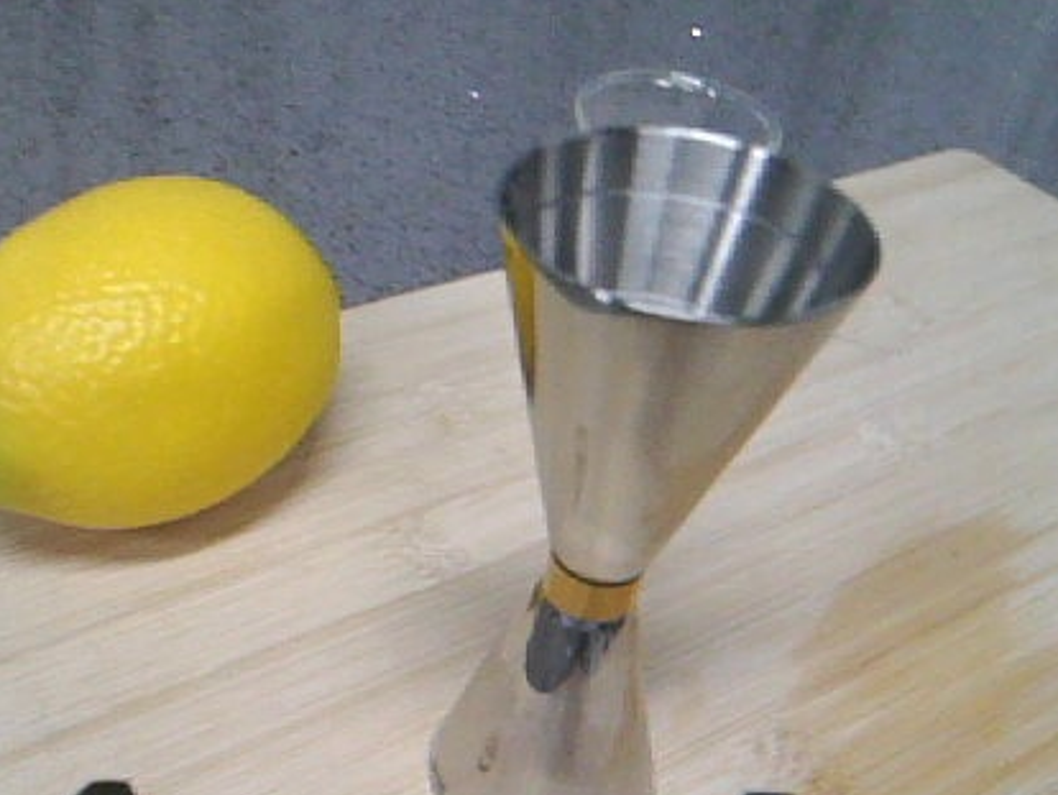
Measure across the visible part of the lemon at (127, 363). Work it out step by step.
Real span ≈ 6.8 cm
Opposite edges: (127, 180), (127, 525)
Apparent span = 525 − 180 = 345 px
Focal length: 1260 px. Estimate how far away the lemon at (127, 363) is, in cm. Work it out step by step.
Depth = focal length × real span / apparent span = 1260 × 6.8 / 345 = 24.8 cm
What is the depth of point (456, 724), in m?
0.224
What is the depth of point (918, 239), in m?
0.394
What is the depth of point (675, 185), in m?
0.165
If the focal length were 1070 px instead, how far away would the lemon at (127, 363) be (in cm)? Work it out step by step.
Depth = focal length × real span / apparent span = 1070 × 6.8 / 345 = 21.1 cm
